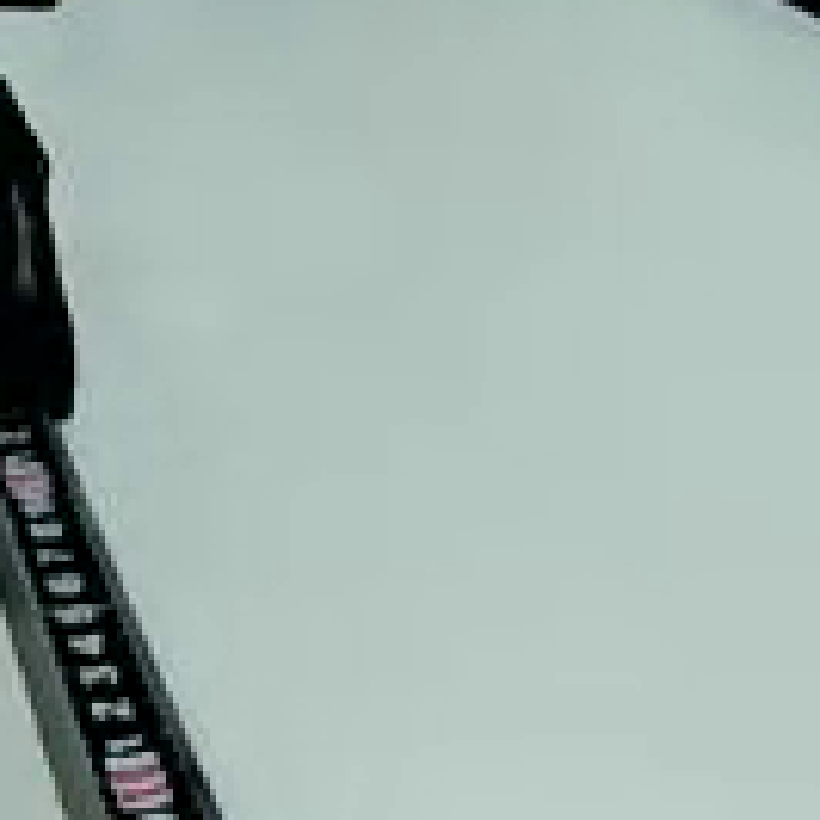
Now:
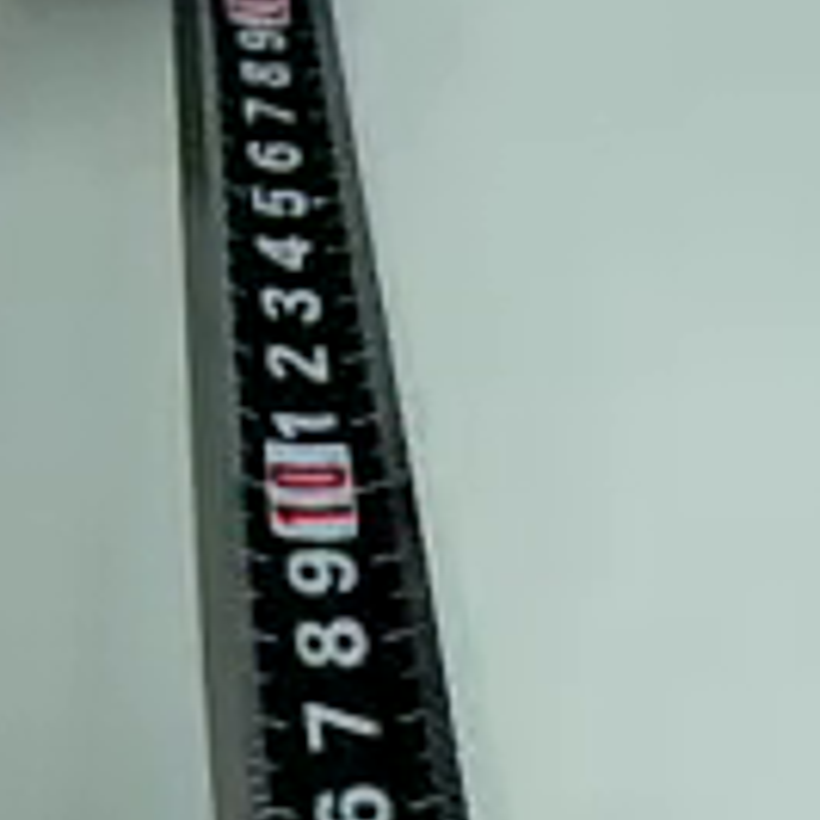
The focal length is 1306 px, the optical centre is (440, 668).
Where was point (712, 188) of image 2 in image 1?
[351, 537]
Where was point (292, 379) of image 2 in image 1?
[112, 702]
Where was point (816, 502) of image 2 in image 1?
[454, 715]
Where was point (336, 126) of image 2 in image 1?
[101, 545]
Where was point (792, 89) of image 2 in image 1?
[394, 457]
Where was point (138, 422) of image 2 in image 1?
[12, 758]
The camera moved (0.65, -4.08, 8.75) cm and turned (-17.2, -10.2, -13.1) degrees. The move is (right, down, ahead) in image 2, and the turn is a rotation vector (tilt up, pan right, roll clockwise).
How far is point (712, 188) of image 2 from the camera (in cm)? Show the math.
In image 1: (351, 537)
Lens distortion: too large to triangulate
Depth ≈ 18.7 cm
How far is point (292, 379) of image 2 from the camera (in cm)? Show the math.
In image 1: (112, 702)
Lens distortion: small
Corrected for the turn = (112, 702) rotated by (17.2, 10.2, 13.1) degrees = (388, 257)
Disparity in y = 257 - 379 = -122 px
Pixels from centre = 257 - 668 = -411 px
Depth = (focal length · move down - pixels from centre · move ahead) / disparity = (1306 · (-4.08) - (-411) · 8.75) / (-122) = (-5328.48 - (-3596.25)) / (-122) = -1732.23 / (-122) = 14.2 cm
